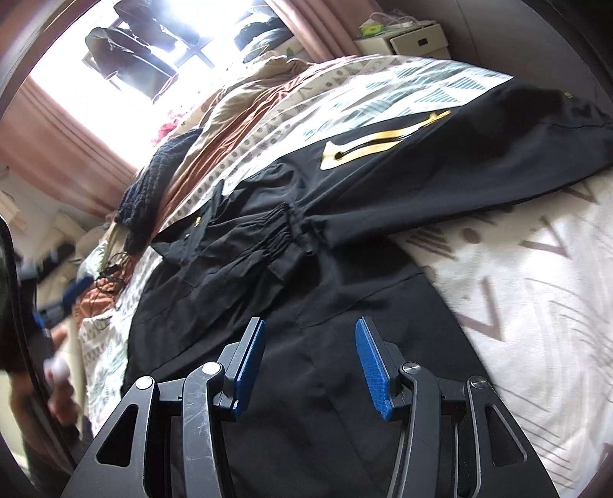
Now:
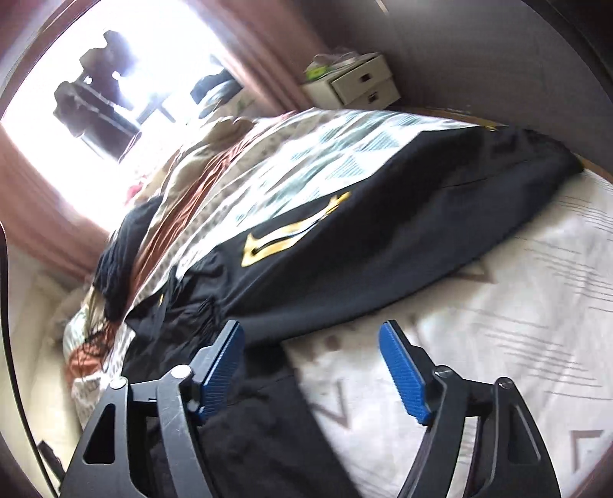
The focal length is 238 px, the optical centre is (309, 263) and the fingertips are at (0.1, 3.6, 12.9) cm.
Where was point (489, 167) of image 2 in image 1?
[573, 122]
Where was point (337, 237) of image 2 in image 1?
[446, 143]
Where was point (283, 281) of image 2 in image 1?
[387, 177]
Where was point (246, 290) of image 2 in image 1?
[333, 189]
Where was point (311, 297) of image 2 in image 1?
[429, 190]
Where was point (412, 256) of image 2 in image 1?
[533, 165]
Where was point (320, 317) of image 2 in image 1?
[448, 207]
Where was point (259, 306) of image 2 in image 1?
[355, 201]
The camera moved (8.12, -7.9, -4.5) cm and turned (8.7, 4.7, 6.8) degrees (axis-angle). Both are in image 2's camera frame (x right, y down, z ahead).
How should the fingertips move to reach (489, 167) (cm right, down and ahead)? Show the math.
In image 1: (573, 122)
Lens distortion: too large to triangulate
Estimated depth: about 18.3 cm
Right of the camera: about 19.2 cm
Down from the camera: about -10.2 cm
Offset = (right, down, depth) - fingertips = (19.2, -10.2, 18.3) - (0.1, 3.6, 12.9) = (19.1, -13.8, 5.4) cm
If I closed now, would that point be between the fingertips? no
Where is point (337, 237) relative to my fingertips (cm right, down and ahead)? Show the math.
In image 1: (446, 143)
Lens distortion: too large to triangulate
Estimated depth: about 23.4 cm
Right of the camera = (x - centre x) * depth / focal length = (337 - 309) * 23.4 / 238 = 2.8 cm
Down from the camera = (y - centre y) * depth / focal length = (237 - 263) * 23.4 / 238 = -2.6 cm
Offset = (right, down, depth) - fingertips = (2.8, -2.6, 23.4) - (0.1, 3.6, 12.9) = (2.7, -6.2, 10.5) cm
If I closed now, would that point be between the fingertips? no
